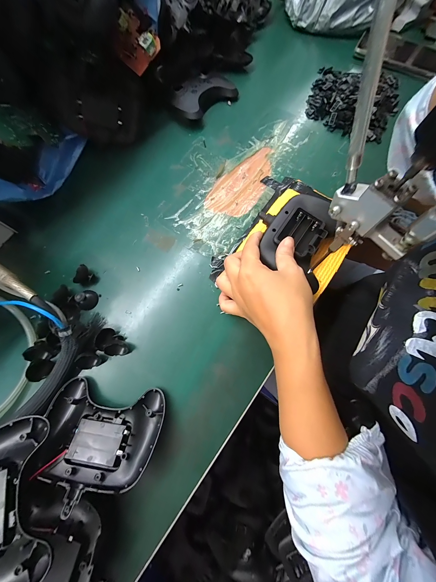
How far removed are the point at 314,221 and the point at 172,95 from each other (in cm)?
32.8

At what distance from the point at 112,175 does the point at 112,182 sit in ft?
0.050

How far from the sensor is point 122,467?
212 millimetres

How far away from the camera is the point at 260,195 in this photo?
33.2 cm

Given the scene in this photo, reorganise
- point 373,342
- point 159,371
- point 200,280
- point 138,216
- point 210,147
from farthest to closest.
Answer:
point 210,147 > point 138,216 > point 200,280 > point 159,371 > point 373,342

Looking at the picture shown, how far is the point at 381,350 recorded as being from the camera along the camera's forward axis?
19.3 cm

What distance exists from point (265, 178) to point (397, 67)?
35.3 centimetres

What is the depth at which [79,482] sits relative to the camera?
0.672 feet

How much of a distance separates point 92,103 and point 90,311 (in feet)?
1.030

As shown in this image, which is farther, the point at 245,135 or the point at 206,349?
the point at 245,135

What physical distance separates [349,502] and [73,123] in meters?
0.557

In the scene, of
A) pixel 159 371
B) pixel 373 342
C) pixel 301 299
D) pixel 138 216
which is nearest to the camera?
pixel 301 299

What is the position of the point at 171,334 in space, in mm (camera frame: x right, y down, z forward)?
(-59, 55, 273)

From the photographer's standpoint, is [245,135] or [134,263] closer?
[134,263]

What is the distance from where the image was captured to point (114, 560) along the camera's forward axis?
0.213 m

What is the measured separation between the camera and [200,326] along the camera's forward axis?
0.904ft

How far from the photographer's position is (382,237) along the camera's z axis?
14.1 cm

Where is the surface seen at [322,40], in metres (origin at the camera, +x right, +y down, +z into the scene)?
(0.214, -0.513, 0.441)

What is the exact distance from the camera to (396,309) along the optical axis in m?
0.194

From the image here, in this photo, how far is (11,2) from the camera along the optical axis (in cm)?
25.4

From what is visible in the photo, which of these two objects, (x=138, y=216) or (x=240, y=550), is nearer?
(x=138, y=216)

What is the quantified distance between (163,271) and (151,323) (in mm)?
71

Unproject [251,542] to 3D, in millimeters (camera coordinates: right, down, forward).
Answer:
(86, 633, 543)
